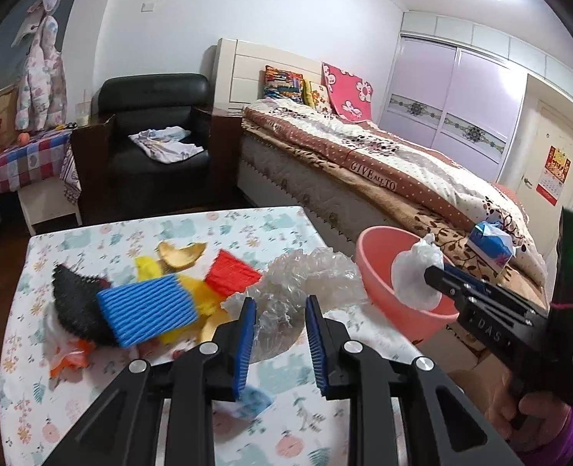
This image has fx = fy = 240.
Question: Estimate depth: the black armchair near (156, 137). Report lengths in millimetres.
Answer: About 1091 millimetres.

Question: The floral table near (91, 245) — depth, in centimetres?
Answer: About 27.1 centimetres.

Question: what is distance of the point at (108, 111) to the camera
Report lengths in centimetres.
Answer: About 106.2 centimetres.

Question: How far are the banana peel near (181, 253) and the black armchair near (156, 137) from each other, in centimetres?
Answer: About 111.9 centimetres.

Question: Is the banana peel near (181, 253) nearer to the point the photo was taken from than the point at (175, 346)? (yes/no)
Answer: No.

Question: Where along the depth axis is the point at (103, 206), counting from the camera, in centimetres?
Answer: About 94.6 centimetres.

